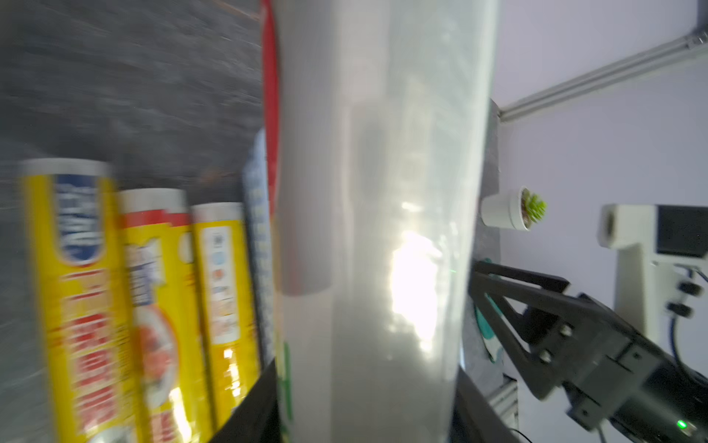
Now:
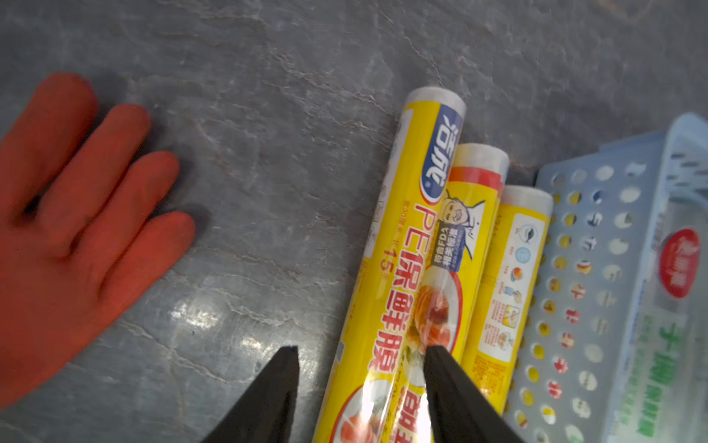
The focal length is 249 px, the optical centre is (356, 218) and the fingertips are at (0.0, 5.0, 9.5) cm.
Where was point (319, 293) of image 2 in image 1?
[19, 393]
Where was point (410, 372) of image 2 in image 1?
[149, 399]
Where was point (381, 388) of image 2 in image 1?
[112, 433]
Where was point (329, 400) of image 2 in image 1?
out of view
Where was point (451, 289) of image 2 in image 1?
[153, 319]
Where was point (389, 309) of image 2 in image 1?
[84, 373]
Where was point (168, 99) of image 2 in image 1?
out of view
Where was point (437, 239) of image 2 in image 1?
[126, 285]
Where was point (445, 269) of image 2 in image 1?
[142, 306]
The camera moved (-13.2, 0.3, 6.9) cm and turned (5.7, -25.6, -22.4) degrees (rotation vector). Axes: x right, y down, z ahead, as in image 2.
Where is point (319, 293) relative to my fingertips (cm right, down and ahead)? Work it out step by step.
Same point in image 1: (19, 393)
Lens distortion: small
Without the rotation = (19, 393) rotated by (-5.7, 25.6, 22.4) degrees = (189, 278)
Disparity in x = 189 − 319 = -130 px
Pixels from centre = 189 − 356 = -167 px
Depth = (focal length × move right − pixels from centre × move ahead) / disparity = (249 × (-13.2) − (-167) × 6.9) / (-130) = (-3286.8 − (-1152.3)) / (-130) = -2134.5 / (-130) = 16.4 cm
Right of the camera ≈ -2.4 cm
Down from the camera ≈ 4.7 cm
Offset = (right, down, depth) − fingertips = (-2.4, 4.7, 16.4) − (0.0, 5.0, 9.5) = (-2.4, -0.3, 6.9) cm
Between the fingers? no
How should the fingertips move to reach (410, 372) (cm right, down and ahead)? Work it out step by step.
Same point in image 1: (149, 399)
Lens distortion: small
Without the rotation = (149, 399) rotated by (-5.7, 25.6, 22.4) degrees = (243, 329)
Disparity in x = 243 − 410 = -167 px
Pixels from centre = 243 − 356 = -113 px
Depth = (focal length × move right − pixels from centre × move ahead) / disparity = (249 × (-13.2) − (-113) × 6.9) / (-167) = (-3286.8 − (-779.7)) / (-167) = -2507.1 / (-167) = 15.0 cm
Right of the camera ≈ 3.3 cm
Down from the camera ≈ 8.7 cm
Offset = (right, down, depth) − fingertips = (3.3, 8.7, 15.0) − (0.0, 5.0, 9.5) = (3.3, 3.7, 5.5) cm
Between the fingers? no
